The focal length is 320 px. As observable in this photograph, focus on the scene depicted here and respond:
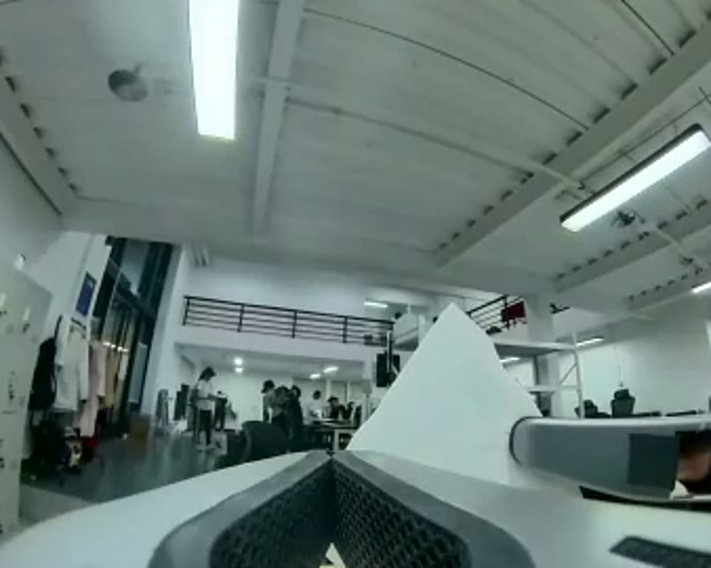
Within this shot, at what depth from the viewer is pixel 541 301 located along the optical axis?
3.70 metres

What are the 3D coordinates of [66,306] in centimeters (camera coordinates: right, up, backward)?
(-287.1, -20.0, -244.8)

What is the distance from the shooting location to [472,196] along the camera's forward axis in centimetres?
245.6

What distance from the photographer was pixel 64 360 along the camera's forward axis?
2060mm

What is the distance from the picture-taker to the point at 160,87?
4.827 feet

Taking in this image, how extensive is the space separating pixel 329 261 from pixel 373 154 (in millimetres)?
1255

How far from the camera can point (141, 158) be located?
6.509 feet

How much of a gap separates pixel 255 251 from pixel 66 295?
79.15 inches

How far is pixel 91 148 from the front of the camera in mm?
1805

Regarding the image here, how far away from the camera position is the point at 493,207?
8.441 ft

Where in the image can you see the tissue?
[455,390]

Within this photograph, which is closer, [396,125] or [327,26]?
[327,26]

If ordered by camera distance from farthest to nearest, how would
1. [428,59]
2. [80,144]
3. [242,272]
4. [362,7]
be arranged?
[242,272]
[80,144]
[428,59]
[362,7]

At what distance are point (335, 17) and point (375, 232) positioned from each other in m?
1.94

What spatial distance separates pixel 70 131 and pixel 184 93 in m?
1.01

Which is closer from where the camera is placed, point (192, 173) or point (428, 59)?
point (428, 59)

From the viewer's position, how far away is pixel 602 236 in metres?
2.87

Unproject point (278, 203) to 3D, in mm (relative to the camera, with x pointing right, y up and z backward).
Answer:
(-633, 683, -2568)
